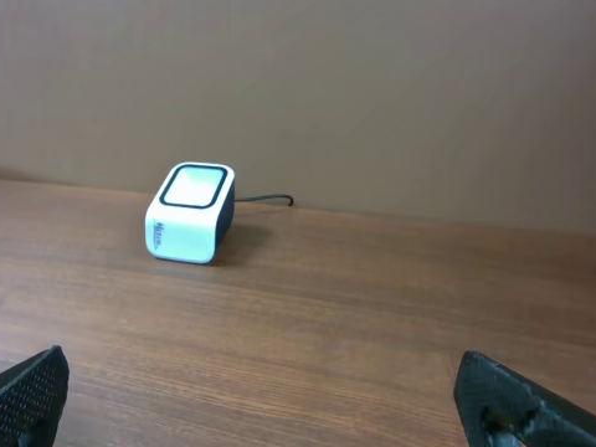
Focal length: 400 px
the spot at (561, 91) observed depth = 20.8 inches
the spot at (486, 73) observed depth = 20.8 inches
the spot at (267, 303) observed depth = 16.3 inches
